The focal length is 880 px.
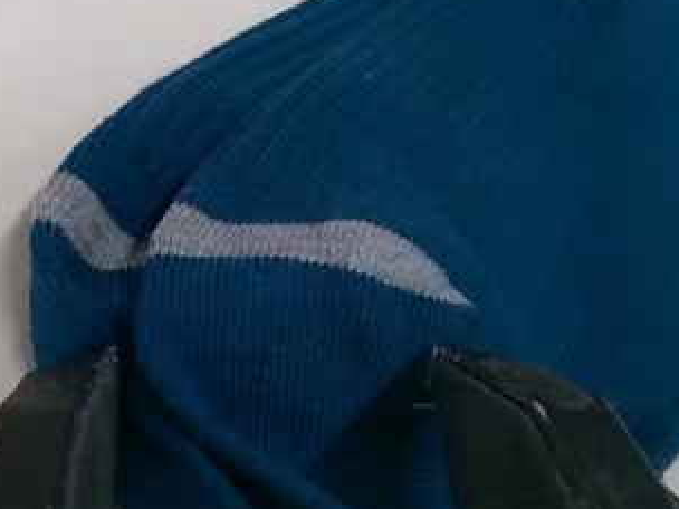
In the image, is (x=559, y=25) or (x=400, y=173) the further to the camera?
(x=559, y=25)

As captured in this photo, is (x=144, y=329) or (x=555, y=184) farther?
(x=555, y=184)

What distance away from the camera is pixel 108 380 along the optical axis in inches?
3.34

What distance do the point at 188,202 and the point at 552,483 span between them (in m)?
0.05

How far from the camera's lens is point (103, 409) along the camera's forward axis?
8.2 centimetres

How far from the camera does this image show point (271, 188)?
0.10 m

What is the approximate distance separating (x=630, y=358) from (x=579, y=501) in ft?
0.22

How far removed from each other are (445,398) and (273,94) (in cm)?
5.0

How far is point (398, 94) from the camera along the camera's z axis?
135mm

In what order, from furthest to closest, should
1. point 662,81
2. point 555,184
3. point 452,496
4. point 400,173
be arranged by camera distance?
point 662,81, point 555,184, point 400,173, point 452,496

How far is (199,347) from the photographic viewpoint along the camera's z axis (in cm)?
9.2

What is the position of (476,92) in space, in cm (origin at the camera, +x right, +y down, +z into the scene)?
(2.1, -2.6, 14.7)

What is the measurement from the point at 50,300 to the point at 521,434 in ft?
0.17

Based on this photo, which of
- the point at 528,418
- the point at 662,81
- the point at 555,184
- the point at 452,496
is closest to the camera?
the point at 528,418

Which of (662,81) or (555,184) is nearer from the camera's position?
(555,184)

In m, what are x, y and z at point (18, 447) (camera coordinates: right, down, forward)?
(-0.026, 0.016, 0.069)

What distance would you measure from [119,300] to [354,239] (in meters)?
0.03

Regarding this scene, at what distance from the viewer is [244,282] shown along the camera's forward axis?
94mm

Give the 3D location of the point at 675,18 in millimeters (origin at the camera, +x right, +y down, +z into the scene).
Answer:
(63, -45, 181)

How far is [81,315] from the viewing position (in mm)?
95

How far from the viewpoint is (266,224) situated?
0.327 ft

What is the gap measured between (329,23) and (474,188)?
0.116 ft

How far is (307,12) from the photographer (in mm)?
146
